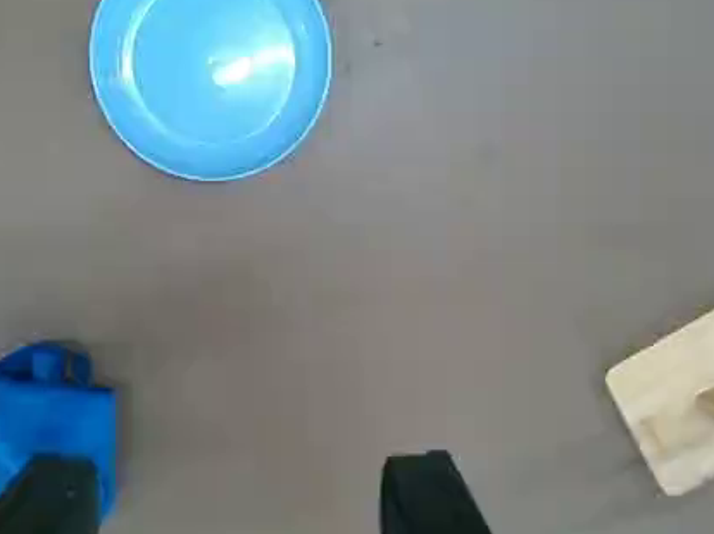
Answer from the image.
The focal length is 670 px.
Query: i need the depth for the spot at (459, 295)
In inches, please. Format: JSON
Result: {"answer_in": 25.0}
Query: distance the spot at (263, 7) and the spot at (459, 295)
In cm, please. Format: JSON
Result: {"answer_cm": 31.1}
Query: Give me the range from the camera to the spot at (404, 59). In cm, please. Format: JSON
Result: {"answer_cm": 58.1}
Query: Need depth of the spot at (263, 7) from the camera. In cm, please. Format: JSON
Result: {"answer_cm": 55.0}
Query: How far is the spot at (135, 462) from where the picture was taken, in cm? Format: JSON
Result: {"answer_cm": 62.5}
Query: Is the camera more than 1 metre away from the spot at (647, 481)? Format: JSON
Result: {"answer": false}
